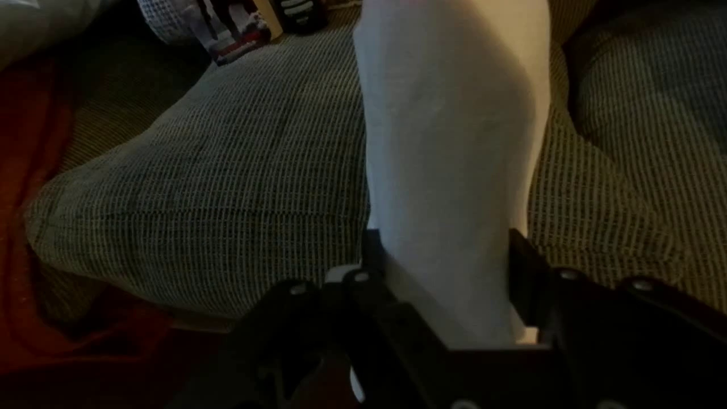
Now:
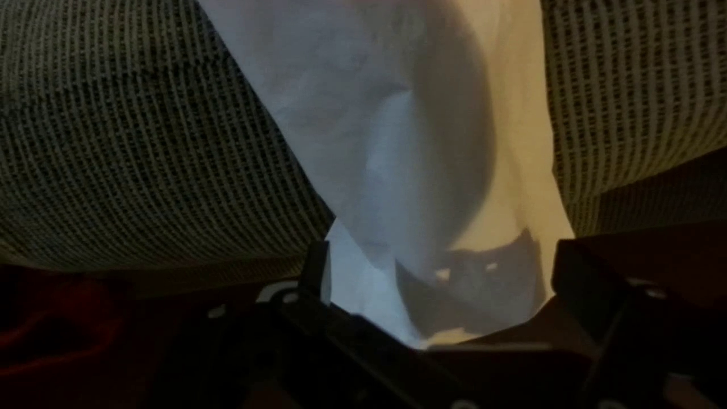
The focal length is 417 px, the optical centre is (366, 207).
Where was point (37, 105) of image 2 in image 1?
[187, 211]
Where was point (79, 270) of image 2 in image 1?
[165, 303]
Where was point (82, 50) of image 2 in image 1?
[220, 188]
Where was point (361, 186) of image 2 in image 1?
hidden
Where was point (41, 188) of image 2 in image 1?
[172, 254]
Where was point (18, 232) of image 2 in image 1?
[145, 273]
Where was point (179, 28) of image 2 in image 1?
[276, 192]
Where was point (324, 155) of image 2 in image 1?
hidden
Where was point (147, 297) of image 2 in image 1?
[182, 328]
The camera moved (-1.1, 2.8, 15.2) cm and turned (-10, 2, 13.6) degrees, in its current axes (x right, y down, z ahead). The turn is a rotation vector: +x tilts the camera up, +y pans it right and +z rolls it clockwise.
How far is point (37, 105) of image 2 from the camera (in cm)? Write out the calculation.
Match in image 1: (187, 211)
Lens distortion: small
With the camera's turn undone = (187, 211) rotated by (10, -2, -13.6) degrees = (166, 183)
Disparity in x = 166 - 37 = 129 px
Pixels from centre = 166 - 366 = -200 px
Depth = (focal length * move right - pixels from centre * move ahead) / disparity = (417 * (-1.1) - (-200) * 15.2) / 129 = (-458.7 - (-3040)) / 129 = 2581.3 / 129 = 20.0 cm
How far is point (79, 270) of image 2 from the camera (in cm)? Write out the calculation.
Match in image 1: (165, 303)
Lens distortion: small
With the camera's turn undone = (165, 303) rotated by (10, -2, -13.6) degrees = (173, 275)
Disparity in x = 173 - 79 = 94 px
Pixels from centre = 173 - 366 = -193 px
Depth = (focal length * move right - pixels from centre * move ahead) / disparity = (417 * (-1.1) - (-193) * 15.2) / 94 = (-458.7 - (-2933.6)) / 94 = 2474.9 / 94 = 26.3 cm
